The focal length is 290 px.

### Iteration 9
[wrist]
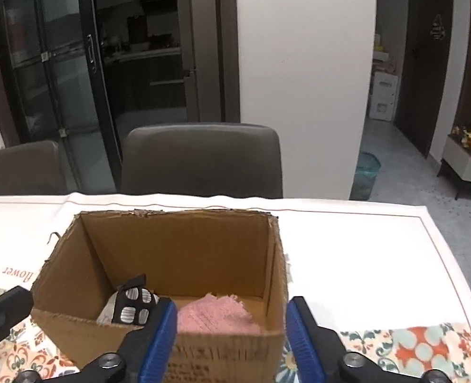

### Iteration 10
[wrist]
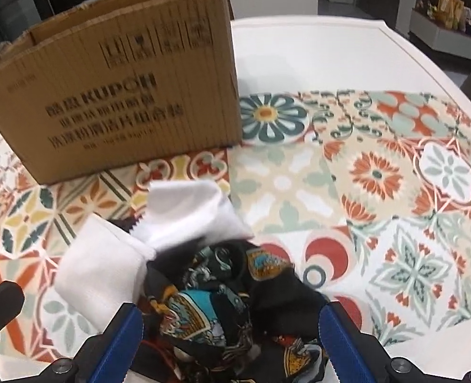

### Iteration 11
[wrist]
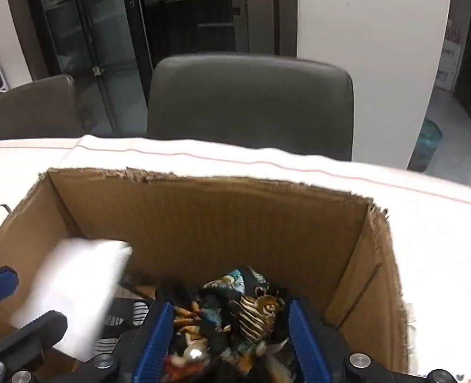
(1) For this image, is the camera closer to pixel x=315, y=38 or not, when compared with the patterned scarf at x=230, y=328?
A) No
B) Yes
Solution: A) No
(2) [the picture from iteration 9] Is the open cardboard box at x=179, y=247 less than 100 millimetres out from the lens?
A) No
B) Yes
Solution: A) No
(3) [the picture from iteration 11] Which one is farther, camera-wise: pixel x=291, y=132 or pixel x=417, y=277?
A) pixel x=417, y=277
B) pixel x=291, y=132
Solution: B) pixel x=291, y=132
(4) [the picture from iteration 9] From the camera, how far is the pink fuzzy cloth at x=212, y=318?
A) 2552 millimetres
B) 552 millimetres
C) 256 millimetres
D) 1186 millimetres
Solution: C) 256 millimetres
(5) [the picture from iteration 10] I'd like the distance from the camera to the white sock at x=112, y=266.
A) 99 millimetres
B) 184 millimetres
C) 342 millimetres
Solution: B) 184 millimetres
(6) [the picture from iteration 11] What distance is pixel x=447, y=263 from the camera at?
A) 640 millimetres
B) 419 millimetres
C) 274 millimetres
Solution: C) 274 millimetres
